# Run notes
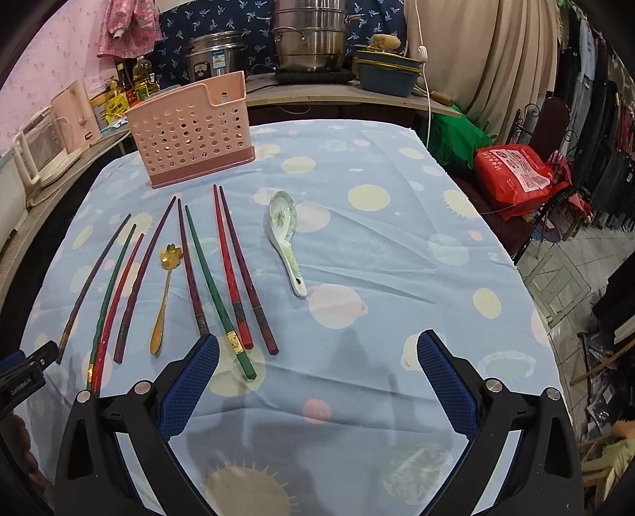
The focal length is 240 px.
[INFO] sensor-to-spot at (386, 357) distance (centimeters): 16.8
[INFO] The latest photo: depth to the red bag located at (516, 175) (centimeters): 63.8
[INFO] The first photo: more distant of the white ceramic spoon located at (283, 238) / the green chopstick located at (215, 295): white ceramic spoon
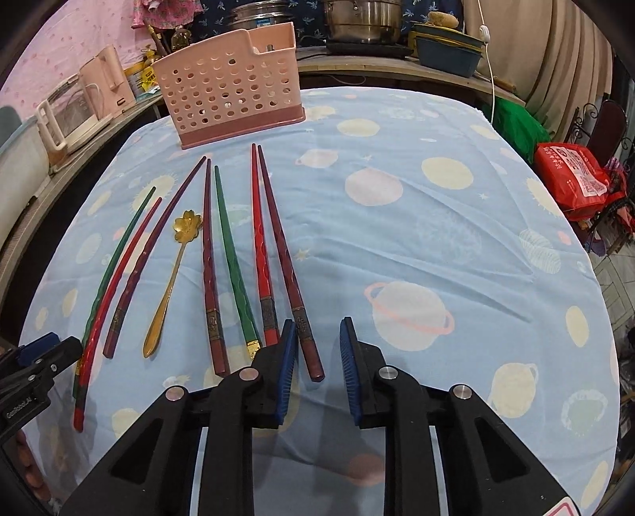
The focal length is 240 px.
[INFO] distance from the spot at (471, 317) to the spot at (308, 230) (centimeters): 11.9
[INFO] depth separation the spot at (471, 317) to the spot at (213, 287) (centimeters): 2.5
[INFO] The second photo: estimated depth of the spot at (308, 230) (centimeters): 16.7
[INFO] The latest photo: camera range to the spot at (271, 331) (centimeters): 12.7
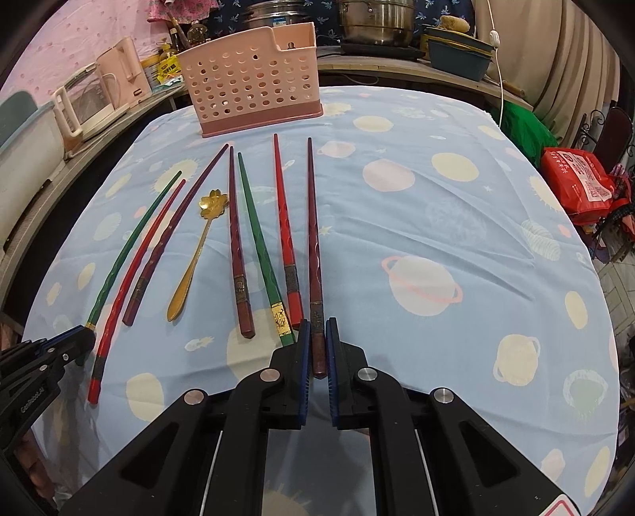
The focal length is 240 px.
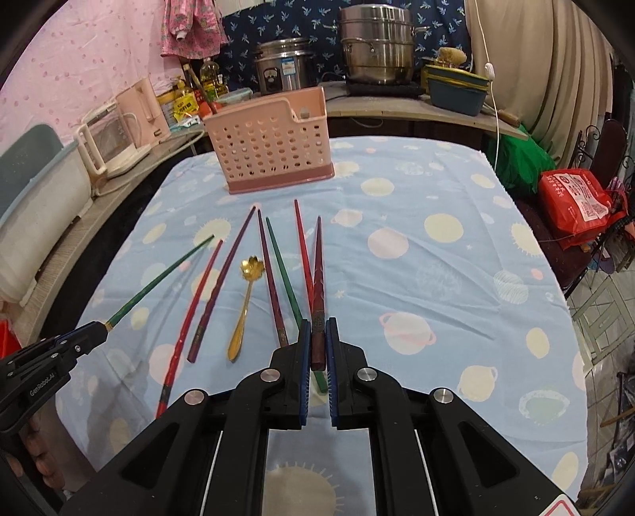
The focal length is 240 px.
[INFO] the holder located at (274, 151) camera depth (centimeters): 34.1
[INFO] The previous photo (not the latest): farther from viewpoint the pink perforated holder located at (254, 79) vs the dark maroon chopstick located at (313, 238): pink perforated holder
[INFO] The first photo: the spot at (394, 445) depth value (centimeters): 12.8
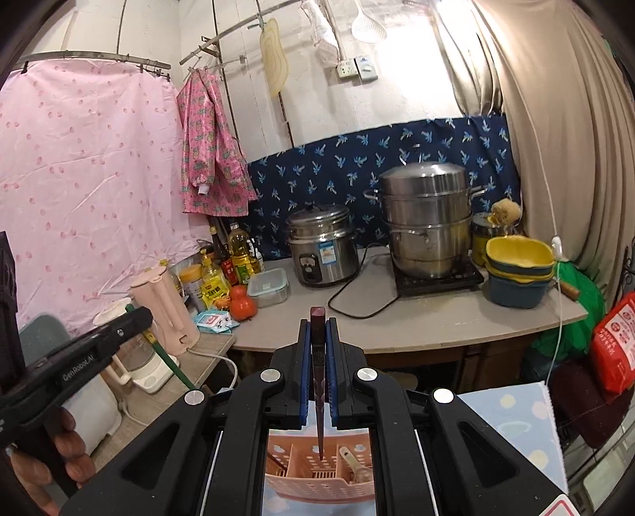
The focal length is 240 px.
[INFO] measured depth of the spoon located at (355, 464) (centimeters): 26.2
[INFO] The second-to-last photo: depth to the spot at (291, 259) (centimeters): 27.7
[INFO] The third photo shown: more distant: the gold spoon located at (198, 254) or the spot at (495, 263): gold spoon located at (198, 254)
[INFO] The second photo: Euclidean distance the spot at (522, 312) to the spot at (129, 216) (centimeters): 36.6
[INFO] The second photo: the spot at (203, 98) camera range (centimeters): 23.3
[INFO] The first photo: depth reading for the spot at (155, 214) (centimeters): 28.0
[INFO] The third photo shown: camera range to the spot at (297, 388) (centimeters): 6.9
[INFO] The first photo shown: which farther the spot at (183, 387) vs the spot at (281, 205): spot at (281, 205)
